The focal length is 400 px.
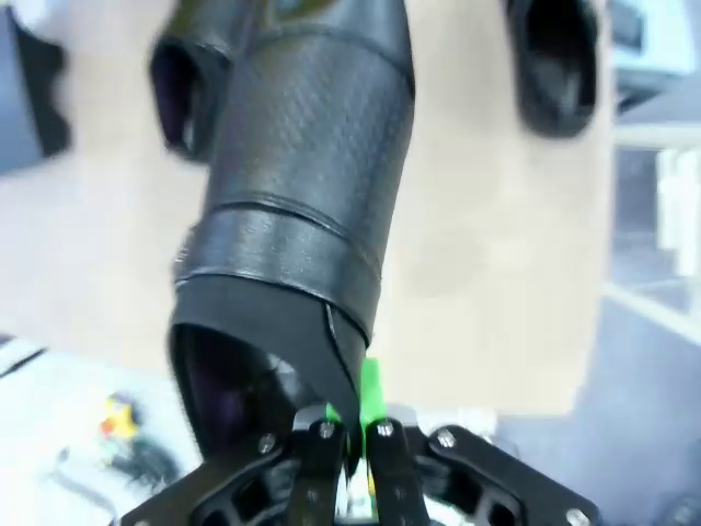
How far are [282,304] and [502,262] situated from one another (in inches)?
12.73

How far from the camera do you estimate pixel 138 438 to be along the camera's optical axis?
2.694ft

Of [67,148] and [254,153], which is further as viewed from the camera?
[67,148]

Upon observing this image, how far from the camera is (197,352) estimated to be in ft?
0.411

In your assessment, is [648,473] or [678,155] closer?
[678,155]

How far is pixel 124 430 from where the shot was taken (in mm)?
748

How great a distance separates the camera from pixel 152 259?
1.546 ft

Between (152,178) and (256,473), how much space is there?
43.9cm

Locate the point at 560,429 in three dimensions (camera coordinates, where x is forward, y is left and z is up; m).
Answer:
(1.375, -0.860, -0.641)

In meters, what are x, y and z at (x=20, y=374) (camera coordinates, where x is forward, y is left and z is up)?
(0.889, 1.011, -0.315)

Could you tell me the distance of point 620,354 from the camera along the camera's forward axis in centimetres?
122.8

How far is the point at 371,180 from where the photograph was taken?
4.75 inches

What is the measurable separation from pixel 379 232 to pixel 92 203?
511mm

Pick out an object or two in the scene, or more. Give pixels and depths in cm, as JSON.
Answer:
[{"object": "held shoe", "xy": [299, 185], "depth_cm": 10.9}]

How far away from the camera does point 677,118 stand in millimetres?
912

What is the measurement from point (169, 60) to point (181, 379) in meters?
0.311

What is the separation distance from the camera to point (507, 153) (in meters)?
0.341

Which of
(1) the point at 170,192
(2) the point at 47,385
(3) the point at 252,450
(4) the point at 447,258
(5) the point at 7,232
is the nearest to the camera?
(3) the point at 252,450
